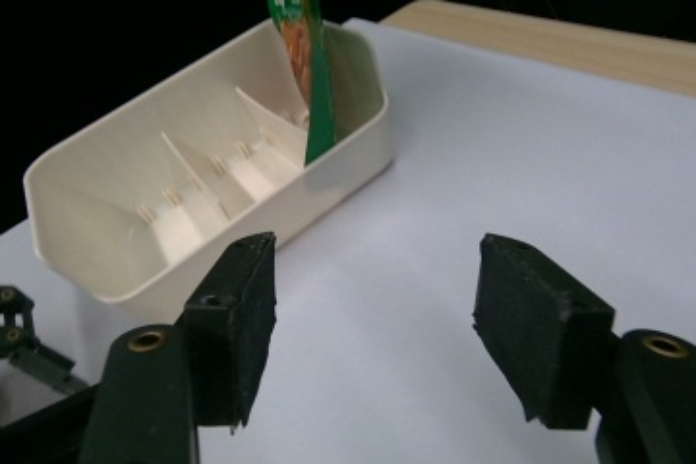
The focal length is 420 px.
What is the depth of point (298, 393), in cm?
22.4
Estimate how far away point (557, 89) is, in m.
0.320
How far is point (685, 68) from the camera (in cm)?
32.4
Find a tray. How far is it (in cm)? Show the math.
Pixel: (333, 182)
Endpoints: (54, 268), (380, 72)
Size in pixels = √((380 - 54)² + (268 - 72)²) = 380 px
Real size ≈ 23.5 cm
Depth = focal length × real size / size in pixels = 420 × 23.5 / 380 = 26.0 cm
